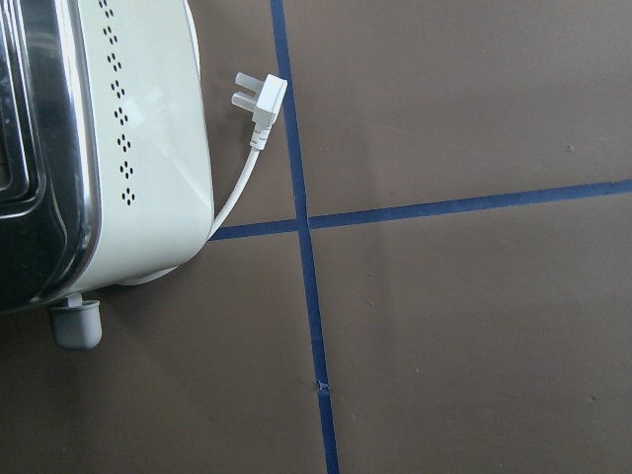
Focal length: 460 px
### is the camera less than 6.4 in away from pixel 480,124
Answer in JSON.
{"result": false}

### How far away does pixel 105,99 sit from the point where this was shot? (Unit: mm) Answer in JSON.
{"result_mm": 216}

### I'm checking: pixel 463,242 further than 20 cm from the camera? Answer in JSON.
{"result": true}

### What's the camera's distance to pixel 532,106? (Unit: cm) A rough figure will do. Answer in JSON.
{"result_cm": 34}

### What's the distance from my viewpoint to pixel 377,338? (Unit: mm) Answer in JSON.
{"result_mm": 368}

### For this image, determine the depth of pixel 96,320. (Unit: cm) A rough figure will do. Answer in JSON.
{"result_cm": 25}

